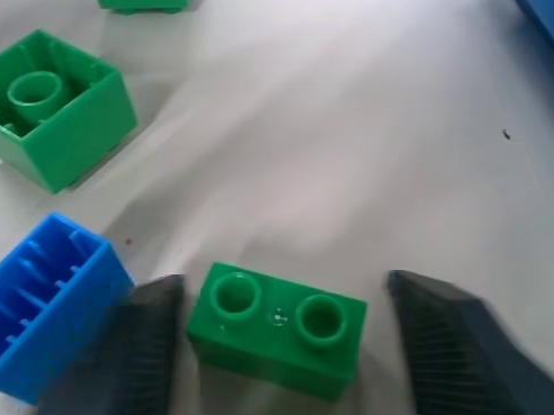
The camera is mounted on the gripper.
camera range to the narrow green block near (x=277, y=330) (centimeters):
9
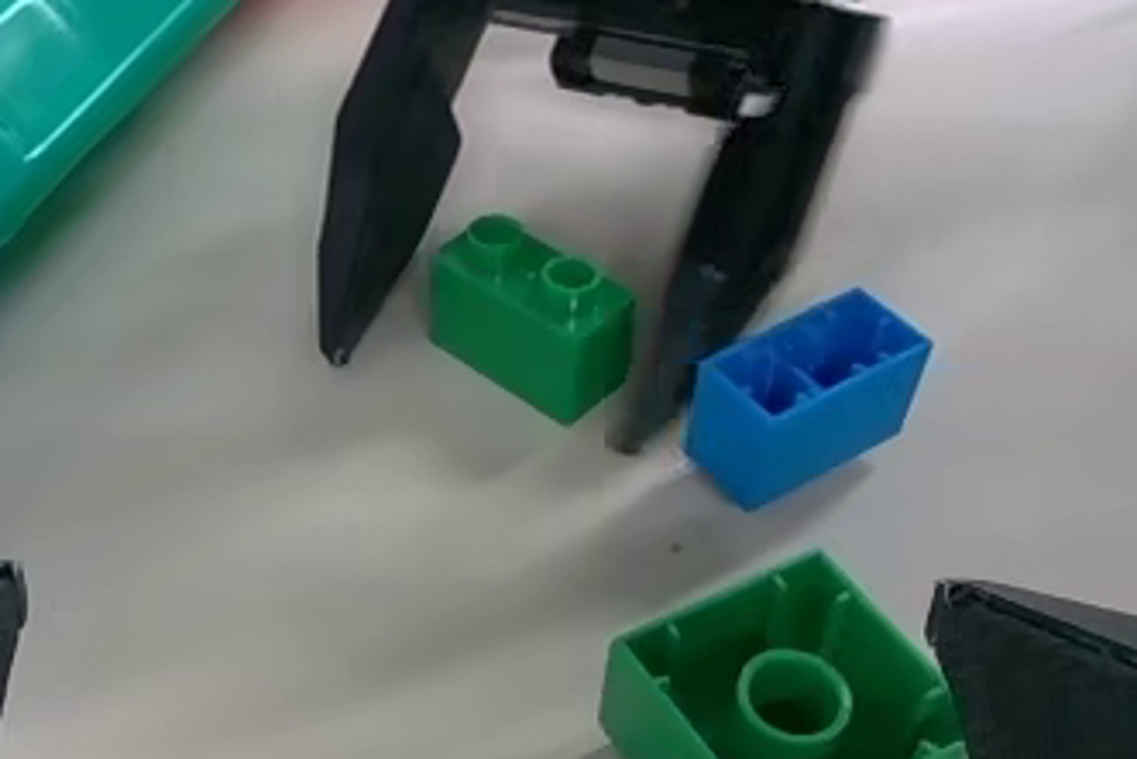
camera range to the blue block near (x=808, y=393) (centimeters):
20
